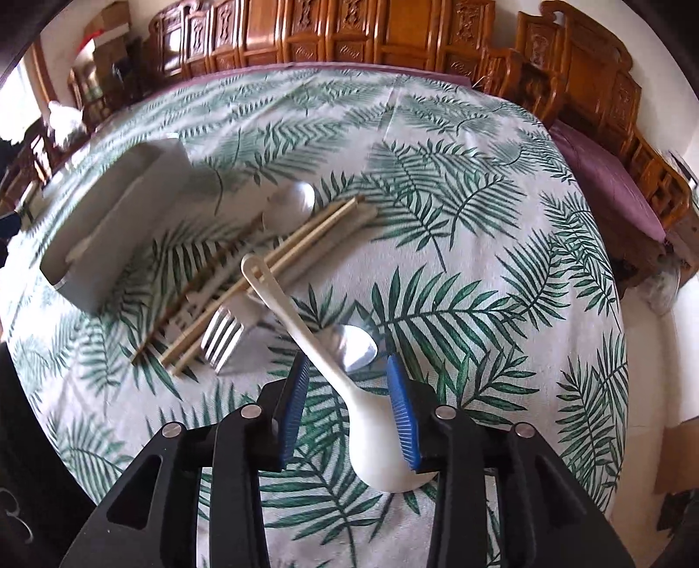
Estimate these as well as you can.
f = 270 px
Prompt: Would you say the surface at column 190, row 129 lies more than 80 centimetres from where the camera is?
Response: no

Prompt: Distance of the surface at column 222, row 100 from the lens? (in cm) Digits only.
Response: 39.3

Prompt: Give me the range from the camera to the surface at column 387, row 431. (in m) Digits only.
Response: 0.122

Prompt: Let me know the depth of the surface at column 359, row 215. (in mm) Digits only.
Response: 214

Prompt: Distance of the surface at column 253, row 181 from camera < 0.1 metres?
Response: no

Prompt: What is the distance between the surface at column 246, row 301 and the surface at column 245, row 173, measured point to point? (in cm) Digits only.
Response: 16.8

